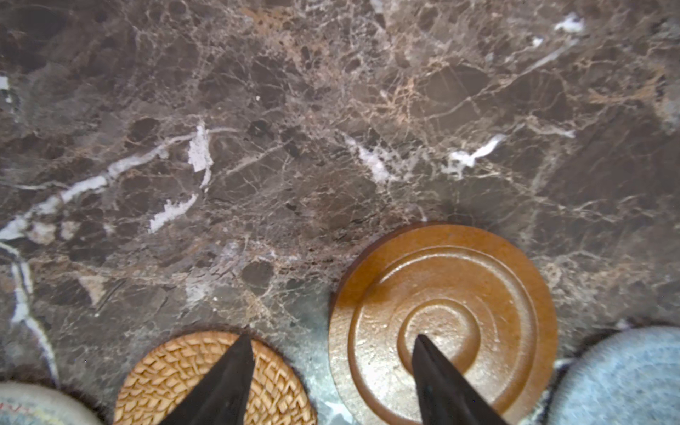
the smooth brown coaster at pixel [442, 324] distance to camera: 11.6 centimetres.
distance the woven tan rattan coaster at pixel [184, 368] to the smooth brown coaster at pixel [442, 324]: 13.1 centimetres.
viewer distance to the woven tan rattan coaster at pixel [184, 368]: 12.2 centimetres.
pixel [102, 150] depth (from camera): 11.6 centimetres.
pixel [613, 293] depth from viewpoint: 12.2 centimetres.
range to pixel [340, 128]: 11.5 centimetres.
